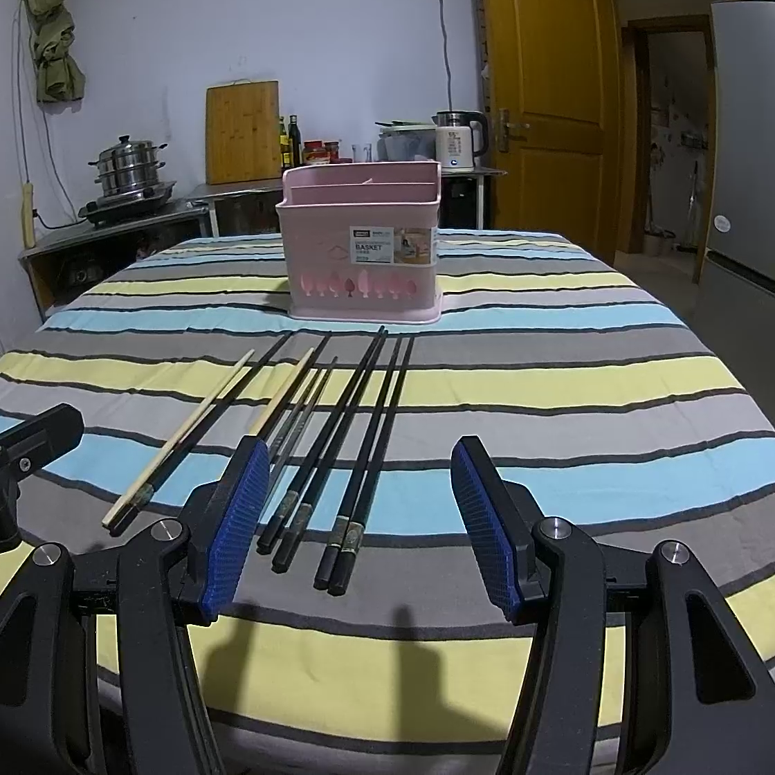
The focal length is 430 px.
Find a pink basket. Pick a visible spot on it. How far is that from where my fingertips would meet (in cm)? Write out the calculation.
Where the fingertips would meet: pixel (361, 457), depth ≈ 12.9 cm
Pink basket: pixel (358, 226), depth ≈ 35.7 cm
Forward = object depth - fingertip depth = 35.7 - 12.9 = 22.8 cm
Right of the fingertips ≈ -0.1 cm
Down from the fingertips ≈ -13.4 cm
Distance = √(forward² + right² + down²) = √(22.8² + (-0.1)² + (-13.4)²) = 26.4 cm
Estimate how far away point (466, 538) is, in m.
0.179
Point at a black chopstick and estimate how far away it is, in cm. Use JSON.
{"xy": [353, 535], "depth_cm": 18.4}
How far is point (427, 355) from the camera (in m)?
0.331
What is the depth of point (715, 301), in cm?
90.2
